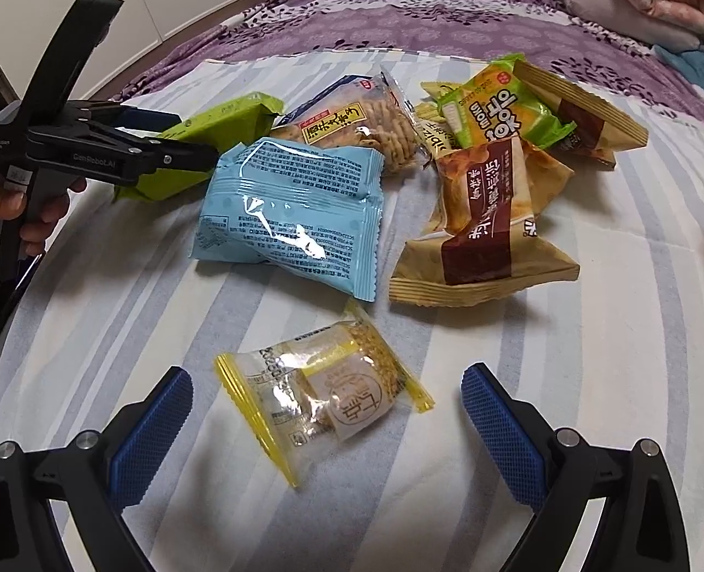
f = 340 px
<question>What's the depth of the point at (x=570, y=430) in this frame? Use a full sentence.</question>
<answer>The point at (x=570, y=430) appears at a camera distance of 6.8 cm.</answer>
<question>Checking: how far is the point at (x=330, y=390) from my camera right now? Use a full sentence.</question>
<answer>From the viewpoint of this photo, the point at (x=330, y=390) is 10.8 cm away.</answer>
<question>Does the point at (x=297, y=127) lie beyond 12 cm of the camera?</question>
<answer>yes</answer>
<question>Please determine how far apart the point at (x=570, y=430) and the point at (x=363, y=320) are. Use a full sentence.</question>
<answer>The point at (x=570, y=430) and the point at (x=363, y=320) sit about 9.6 cm from each other.</answer>
